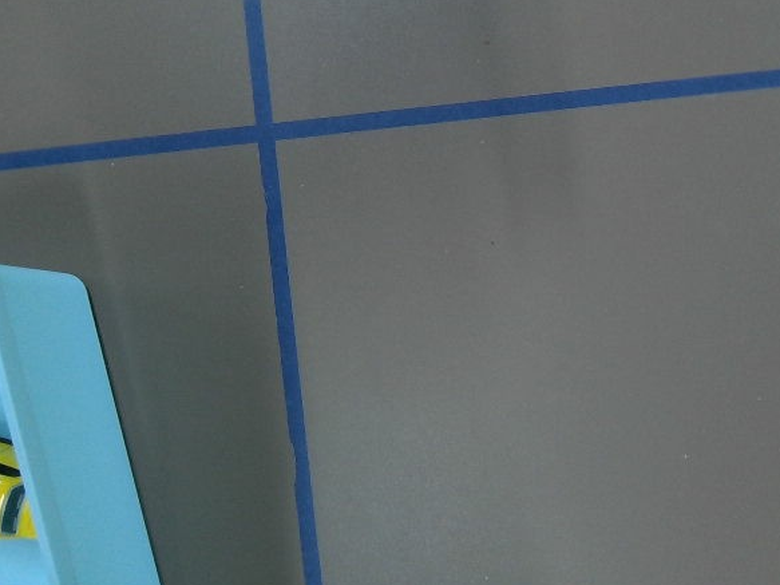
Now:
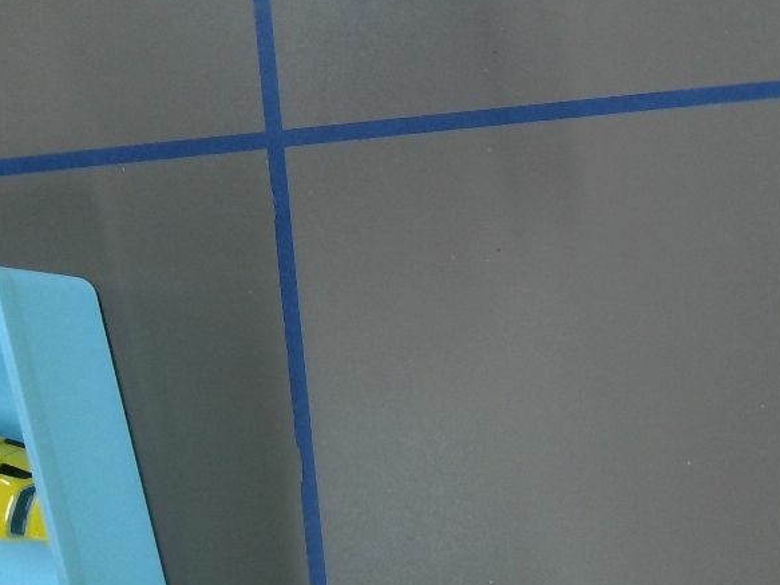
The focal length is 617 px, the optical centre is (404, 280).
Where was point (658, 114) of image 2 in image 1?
[654, 105]
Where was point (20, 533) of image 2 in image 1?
[12, 531]
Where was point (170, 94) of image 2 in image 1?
[159, 88]
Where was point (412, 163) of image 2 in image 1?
[405, 157]
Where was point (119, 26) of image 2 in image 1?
[107, 19]
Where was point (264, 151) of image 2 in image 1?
[255, 145]
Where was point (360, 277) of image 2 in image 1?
[353, 272]
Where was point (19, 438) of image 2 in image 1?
[7, 436]
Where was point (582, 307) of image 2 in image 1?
[577, 300]
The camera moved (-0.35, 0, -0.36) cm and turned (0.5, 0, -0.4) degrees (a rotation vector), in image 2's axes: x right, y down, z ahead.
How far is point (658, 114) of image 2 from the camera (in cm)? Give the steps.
Same point in image 1: (654, 105)
Lens distortion: small
Without the rotation = (654, 105) rotated by (-0.5, 0, 0.4) degrees = (655, 113)
Shift in x = 655 − 658 = -3 px, too small to triangulate
Estimated depth ≈ 36.2 cm
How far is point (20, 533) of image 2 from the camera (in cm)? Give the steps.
Same point in image 1: (12, 531)
Lens distortion: small
Without the rotation = (12, 531) rotated by (-0.5, 0, 0.4) degrees = (9, 535)
Shift in x = 9 − 20 = -11 px
Pixels from centre = 9 − 404 = -395 px
Depth = (focal length × move right − pixels from centre × move ahead) ÷ shift = (617 × (-0.35) − (-395) × (-0.36)) ÷ (-11) = (-215.95 − 142.2) ÷ (-11) = -358.15 ÷ (-11) = 32.6 cm
